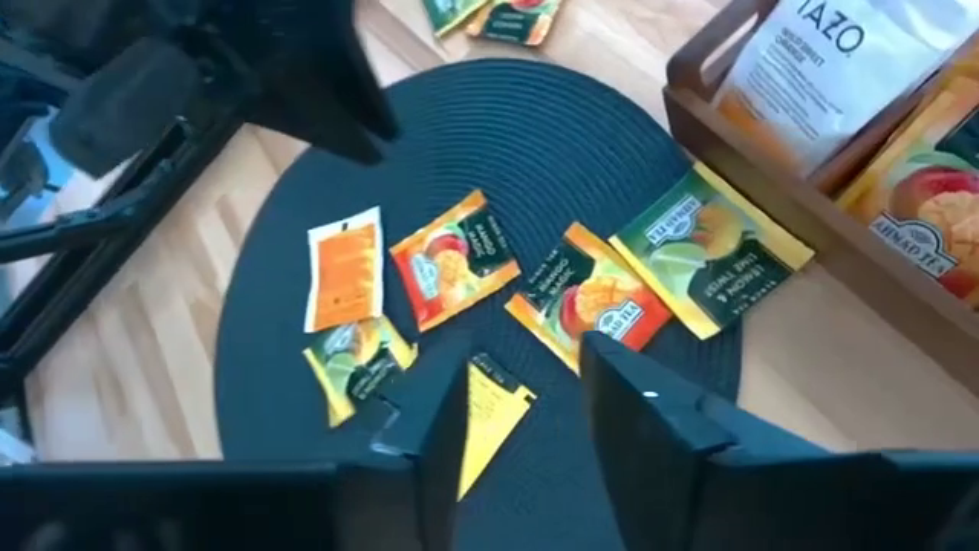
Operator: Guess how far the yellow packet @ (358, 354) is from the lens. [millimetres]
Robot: 332
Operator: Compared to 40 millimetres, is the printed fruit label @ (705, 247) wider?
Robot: yep
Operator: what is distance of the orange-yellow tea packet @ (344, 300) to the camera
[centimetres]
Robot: 34.7
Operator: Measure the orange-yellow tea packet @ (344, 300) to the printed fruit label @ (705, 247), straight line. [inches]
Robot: 9.2
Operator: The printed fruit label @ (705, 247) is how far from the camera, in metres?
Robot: 0.257
